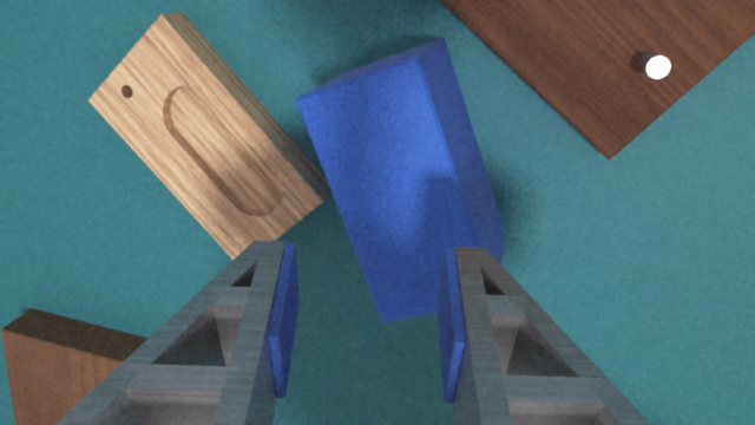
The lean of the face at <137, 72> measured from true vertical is 90 deg.
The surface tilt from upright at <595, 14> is 90 deg.
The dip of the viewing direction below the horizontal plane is 65 deg.
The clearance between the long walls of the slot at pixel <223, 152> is 0.8 inches.
